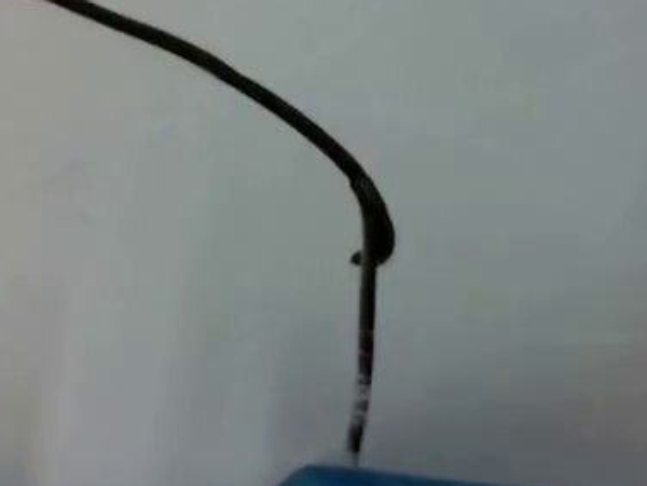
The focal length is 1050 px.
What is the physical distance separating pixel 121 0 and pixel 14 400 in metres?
0.061

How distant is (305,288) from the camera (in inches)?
5.85

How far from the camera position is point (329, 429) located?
14.6 cm

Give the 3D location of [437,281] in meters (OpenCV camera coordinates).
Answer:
(0.016, 0.005, 0.144)

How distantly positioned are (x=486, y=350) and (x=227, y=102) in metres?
0.051

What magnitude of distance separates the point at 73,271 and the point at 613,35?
0.084m

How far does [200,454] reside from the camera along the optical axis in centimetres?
15.0

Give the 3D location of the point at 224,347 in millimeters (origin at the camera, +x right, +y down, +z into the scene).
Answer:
(-14, 15, 151)

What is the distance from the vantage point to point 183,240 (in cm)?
15.3

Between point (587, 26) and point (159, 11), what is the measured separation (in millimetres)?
61

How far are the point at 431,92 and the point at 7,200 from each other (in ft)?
0.213

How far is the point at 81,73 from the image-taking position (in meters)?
0.158

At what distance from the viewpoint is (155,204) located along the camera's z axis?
0.506 feet

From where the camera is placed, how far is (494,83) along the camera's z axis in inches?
5.69

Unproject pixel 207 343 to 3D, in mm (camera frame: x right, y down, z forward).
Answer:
(-17, 15, 151)

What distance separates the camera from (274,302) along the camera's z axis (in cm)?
14.9

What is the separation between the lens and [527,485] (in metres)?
0.140
